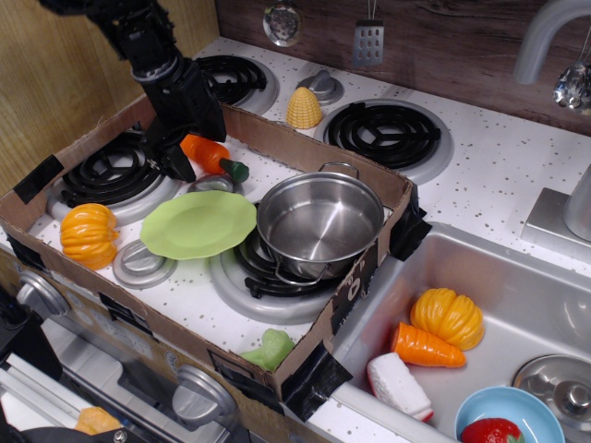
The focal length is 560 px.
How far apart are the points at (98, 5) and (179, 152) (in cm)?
14.6
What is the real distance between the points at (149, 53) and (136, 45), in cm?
1.2
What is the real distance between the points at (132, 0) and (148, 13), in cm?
5.7
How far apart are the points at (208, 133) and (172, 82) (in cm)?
11.3
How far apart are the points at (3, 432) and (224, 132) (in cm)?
37.5
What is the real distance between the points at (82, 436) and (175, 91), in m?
0.274
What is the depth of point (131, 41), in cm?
43.3
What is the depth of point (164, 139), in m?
0.487
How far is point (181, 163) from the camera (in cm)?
50.0
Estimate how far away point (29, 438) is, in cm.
27.7
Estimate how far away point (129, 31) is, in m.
0.434
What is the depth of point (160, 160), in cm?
48.9
